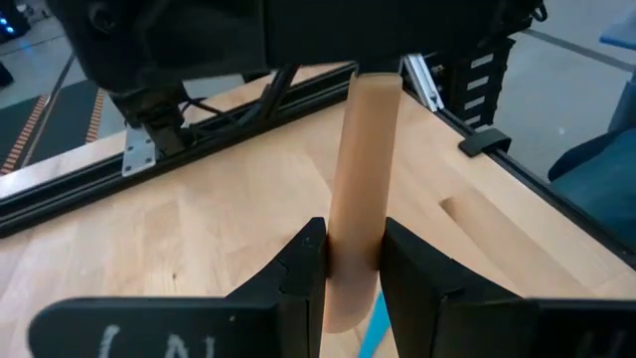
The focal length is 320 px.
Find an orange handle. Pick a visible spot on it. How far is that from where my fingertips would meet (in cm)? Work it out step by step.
Where the fingertips would meet: pixel (350, 238), depth ≈ 11.0 cm
Orange handle: pixel (363, 189), depth ≈ 8.7 cm
Ahead = object depth − fingertip depth = 8.7 − 11.0 = -2.3 cm
Right of the fingertips ≈ 0.1 cm
Down from the fingertips ≈ -1.7 cm
Straight-line distance = √(ahead² + right² + down²) = √((-2.3)² + 0.1² + (-1.7)²) = 2.9 cm
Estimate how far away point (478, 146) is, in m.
0.385
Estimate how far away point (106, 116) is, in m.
2.489
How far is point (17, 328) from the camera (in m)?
0.345
